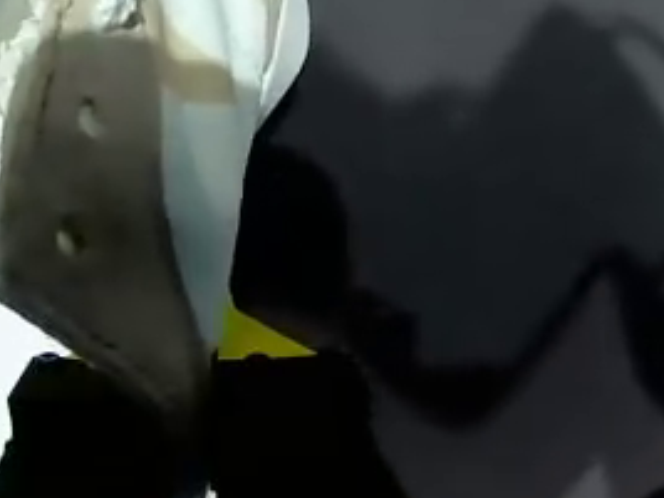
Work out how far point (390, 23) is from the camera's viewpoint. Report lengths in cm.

Its depth is about 20.3 centimetres.

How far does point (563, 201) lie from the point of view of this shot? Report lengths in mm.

Looks like 231 millimetres.

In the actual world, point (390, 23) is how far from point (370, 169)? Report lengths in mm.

They're about 61 millimetres apart.

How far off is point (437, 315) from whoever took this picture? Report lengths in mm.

I'd estimate 226 millimetres.

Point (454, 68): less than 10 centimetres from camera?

no

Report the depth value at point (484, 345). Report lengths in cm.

Depth: 23.3 centimetres.

